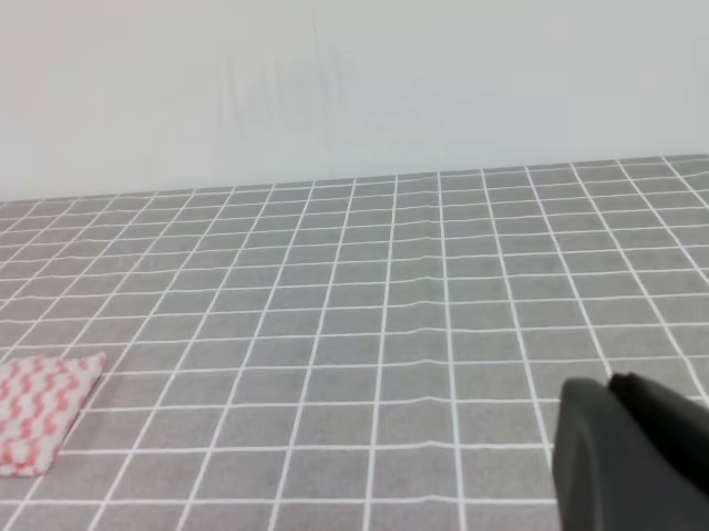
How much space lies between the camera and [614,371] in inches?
16.43

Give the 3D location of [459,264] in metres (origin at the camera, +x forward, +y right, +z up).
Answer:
(0.560, 0.097, 0.017)

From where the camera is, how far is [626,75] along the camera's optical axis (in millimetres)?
699

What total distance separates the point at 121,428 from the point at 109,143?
1.501 ft

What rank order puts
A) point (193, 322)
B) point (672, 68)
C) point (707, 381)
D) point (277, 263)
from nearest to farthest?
point (707, 381) < point (193, 322) < point (277, 263) < point (672, 68)

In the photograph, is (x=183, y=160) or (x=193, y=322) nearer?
(x=193, y=322)

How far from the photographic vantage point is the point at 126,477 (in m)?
0.372

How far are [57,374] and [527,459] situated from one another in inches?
12.00

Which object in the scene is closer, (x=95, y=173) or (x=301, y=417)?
(x=301, y=417)

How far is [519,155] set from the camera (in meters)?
0.747

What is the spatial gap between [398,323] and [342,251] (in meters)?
0.135

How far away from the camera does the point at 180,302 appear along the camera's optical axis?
1.784 feet

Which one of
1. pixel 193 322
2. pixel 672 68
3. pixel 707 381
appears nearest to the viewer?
pixel 707 381

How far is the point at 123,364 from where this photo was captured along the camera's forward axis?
1.544 ft

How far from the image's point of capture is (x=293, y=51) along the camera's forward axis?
706mm

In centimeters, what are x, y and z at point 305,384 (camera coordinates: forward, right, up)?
(43.3, -2.4, -6.4)

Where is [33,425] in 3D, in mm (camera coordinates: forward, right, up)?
(410, -186, -84)

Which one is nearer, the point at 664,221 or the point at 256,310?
the point at 256,310

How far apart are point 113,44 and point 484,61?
389 mm

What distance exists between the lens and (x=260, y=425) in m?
0.402

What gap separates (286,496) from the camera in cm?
35.0

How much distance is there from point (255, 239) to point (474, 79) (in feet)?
0.946

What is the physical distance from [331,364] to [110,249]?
0.308 m
